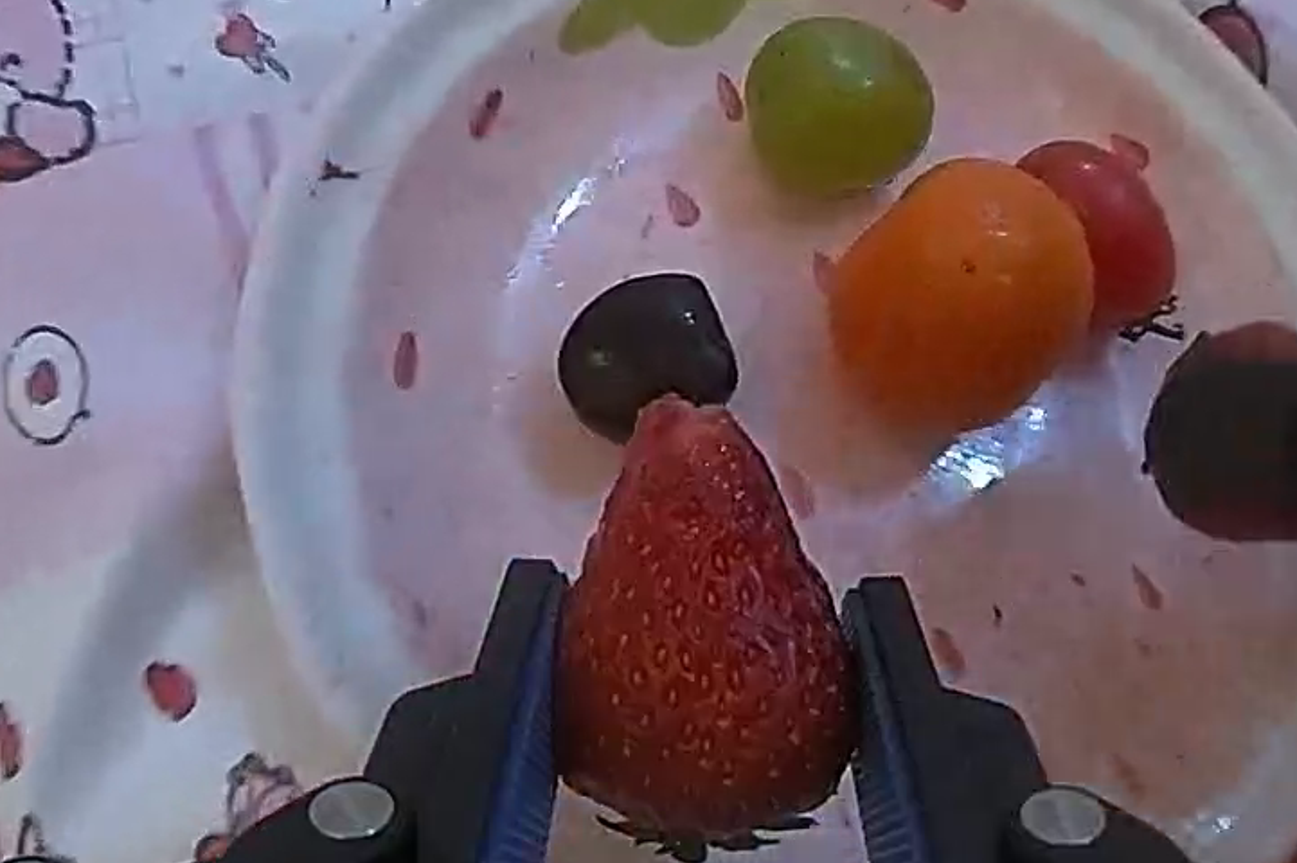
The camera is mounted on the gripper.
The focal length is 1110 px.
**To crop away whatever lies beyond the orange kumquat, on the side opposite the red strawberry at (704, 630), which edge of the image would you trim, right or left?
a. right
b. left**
a

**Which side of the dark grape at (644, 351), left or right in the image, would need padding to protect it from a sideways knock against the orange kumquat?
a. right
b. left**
a

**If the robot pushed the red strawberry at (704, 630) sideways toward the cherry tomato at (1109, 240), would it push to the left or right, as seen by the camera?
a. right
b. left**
a

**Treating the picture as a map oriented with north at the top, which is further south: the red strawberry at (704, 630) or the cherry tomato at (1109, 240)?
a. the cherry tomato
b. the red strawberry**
b

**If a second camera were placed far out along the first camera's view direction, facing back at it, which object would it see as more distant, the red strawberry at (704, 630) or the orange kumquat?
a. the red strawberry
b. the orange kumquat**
a

